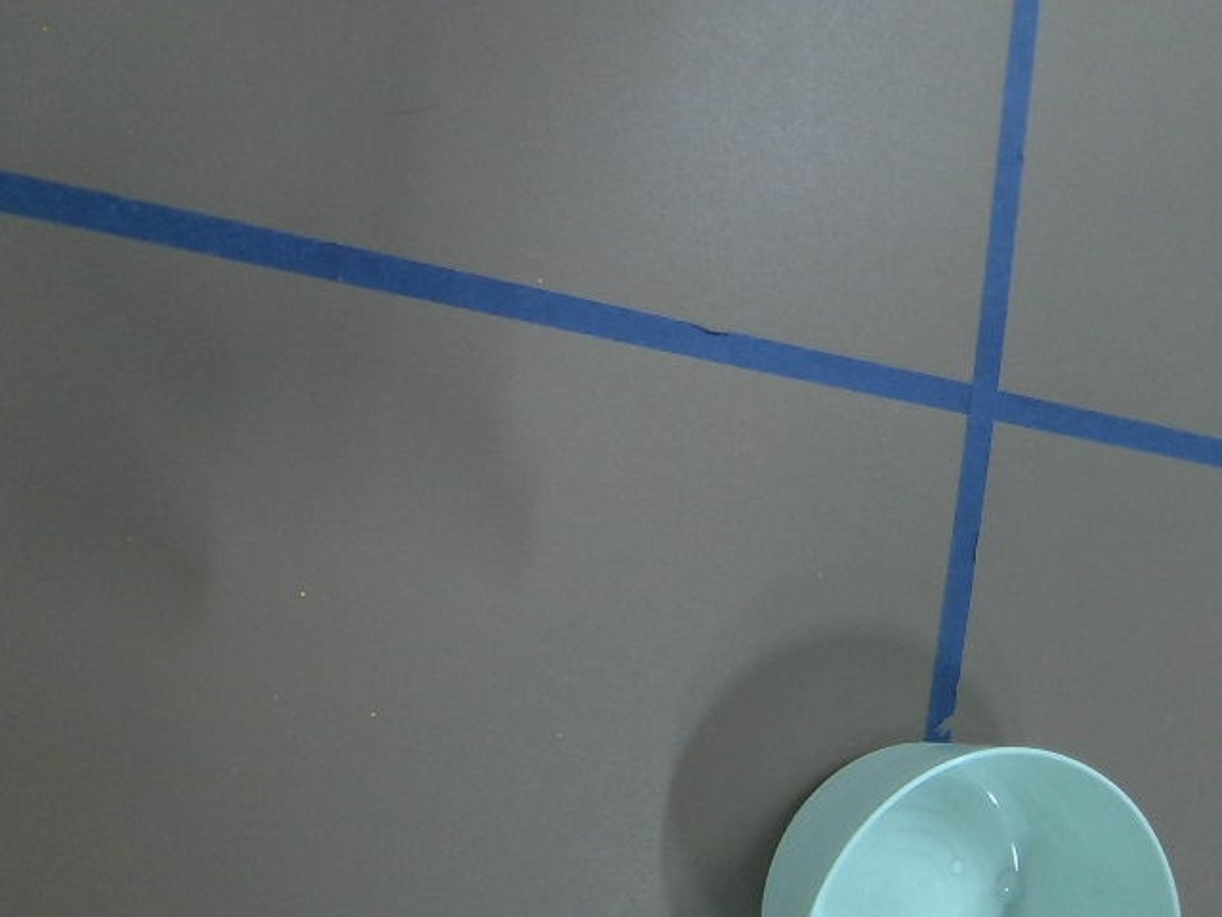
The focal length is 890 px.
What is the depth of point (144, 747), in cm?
22.3
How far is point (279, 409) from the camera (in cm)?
23.2
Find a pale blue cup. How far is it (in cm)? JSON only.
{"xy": [927, 830], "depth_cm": 27.3}
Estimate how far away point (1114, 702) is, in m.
0.297
